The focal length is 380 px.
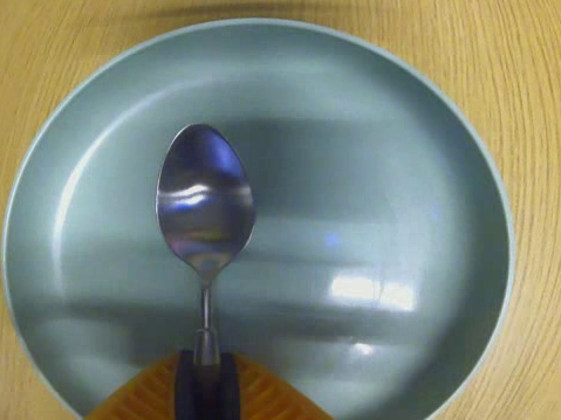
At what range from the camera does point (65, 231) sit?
6.01 inches

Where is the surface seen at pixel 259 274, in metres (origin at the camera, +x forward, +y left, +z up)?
(0.151, 0.008, -0.029)

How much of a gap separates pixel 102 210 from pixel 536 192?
0.20m

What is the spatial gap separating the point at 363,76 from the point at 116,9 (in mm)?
153

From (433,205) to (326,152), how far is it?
0.165 ft

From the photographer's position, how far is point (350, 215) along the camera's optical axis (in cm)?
15.2

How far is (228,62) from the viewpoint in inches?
6.16

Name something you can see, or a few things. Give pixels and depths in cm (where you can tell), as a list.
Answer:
- spoon (204,206): 14.4 cm
- round wooden table (541,159)
- wide blue-green plate (391,159): 15.1 cm

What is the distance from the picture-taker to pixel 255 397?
10.7 centimetres

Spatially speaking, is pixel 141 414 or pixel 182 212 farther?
pixel 182 212

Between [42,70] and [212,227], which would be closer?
[212,227]

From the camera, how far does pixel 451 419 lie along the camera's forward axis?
144 mm

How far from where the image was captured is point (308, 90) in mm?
156

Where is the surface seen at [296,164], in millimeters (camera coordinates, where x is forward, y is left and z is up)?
(155, -7, 21)

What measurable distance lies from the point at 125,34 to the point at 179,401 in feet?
0.67

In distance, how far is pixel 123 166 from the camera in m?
0.16

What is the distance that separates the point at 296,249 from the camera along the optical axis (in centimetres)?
15.1

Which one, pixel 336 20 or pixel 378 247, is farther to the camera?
pixel 336 20
